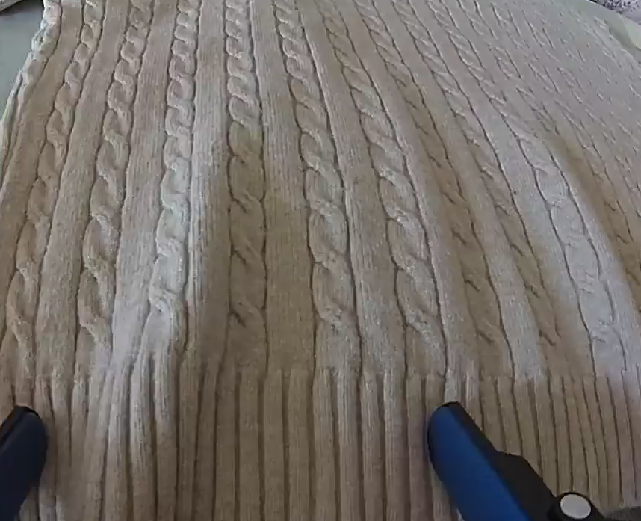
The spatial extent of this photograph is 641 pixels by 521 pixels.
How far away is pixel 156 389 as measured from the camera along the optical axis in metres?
0.103

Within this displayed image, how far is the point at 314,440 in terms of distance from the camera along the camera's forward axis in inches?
4.19

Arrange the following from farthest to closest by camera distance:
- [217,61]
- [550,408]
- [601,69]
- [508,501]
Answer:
1. [601,69]
2. [217,61]
3. [550,408]
4. [508,501]

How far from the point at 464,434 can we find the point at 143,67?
0.188 m

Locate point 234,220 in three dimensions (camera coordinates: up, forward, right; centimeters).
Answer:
(1.2, 13.8, -2.6)

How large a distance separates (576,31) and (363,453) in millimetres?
397

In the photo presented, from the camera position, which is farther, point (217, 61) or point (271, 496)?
point (217, 61)

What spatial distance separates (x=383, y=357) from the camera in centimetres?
12.1

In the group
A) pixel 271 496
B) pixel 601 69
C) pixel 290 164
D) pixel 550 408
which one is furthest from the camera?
pixel 601 69

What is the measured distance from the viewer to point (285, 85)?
0.184 meters

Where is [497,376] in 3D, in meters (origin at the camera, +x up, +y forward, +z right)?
(-0.032, 0.124, 0.052)

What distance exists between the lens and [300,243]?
13.7cm

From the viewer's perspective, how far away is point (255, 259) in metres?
0.131

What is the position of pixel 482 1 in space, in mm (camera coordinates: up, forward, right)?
(204, 308, 137)

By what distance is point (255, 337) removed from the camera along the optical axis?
0.388 ft

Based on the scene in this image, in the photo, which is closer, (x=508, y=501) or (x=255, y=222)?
(x=508, y=501)

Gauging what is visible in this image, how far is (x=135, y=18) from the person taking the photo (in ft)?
0.685

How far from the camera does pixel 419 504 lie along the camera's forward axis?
102mm

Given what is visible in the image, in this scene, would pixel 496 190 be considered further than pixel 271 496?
Yes

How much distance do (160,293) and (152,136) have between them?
0.227 feet

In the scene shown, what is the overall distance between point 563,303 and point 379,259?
0.227 ft

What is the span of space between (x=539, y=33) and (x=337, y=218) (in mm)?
277

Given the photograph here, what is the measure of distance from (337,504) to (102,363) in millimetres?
69
